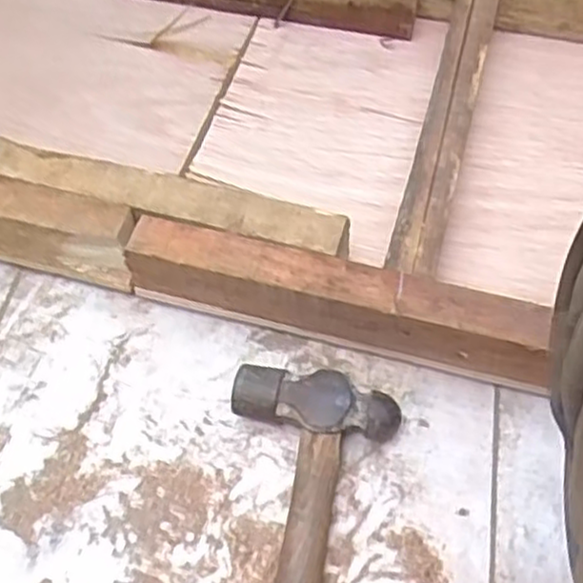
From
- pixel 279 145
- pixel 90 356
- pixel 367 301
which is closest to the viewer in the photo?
pixel 367 301

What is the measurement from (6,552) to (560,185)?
0.510m

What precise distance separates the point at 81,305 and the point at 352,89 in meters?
0.307

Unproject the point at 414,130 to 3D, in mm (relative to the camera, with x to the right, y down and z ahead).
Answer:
(109, -143, 656)

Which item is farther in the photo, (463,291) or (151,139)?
(151,139)

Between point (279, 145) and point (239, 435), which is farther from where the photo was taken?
point (279, 145)

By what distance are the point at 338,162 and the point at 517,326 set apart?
8.80 inches

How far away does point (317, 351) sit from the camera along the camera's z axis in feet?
1.910

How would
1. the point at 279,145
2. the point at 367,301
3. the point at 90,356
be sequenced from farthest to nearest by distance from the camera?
the point at 279,145 > the point at 90,356 > the point at 367,301

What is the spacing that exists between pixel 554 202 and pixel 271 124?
0.825 feet

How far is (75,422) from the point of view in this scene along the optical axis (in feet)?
1.854

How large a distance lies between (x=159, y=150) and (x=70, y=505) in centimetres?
30.1

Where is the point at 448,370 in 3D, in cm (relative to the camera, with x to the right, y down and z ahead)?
(11.8, 5.9, 56.6)

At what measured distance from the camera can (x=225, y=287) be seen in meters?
0.545

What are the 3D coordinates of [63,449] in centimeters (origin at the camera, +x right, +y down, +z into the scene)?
(-16.6, 11.4, 55.5)

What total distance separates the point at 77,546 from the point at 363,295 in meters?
0.260

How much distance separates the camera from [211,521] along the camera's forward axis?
0.528 meters

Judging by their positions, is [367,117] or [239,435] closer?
[239,435]

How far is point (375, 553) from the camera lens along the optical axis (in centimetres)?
51.2

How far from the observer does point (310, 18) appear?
2.276ft

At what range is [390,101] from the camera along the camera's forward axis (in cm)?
67.4

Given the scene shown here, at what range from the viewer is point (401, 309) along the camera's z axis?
1.689 feet

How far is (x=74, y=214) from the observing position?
0.550m
